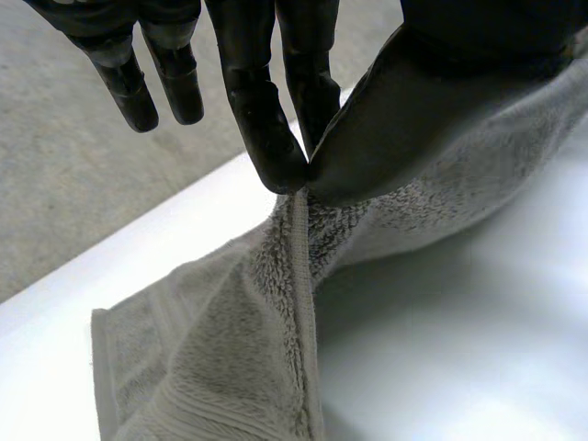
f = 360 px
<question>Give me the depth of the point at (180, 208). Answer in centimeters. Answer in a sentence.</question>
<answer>The point at (180, 208) is at a depth of 69.6 cm.</answer>
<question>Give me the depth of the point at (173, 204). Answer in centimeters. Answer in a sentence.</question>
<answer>The point at (173, 204) has a depth from the camera of 72.6 cm.</answer>
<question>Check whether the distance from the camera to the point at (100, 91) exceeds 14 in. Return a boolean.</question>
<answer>true</answer>
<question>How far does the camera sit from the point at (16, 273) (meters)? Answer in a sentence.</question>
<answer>The range from the camera to the point at (16, 273) is 0.624 m.</answer>
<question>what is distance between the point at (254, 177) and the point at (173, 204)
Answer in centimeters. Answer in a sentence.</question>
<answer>The point at (173, 204) lies at a distance from the point at (254, 177) of about 17.7 cm.</answer>
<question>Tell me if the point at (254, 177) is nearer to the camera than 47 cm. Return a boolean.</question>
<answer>false</answer>
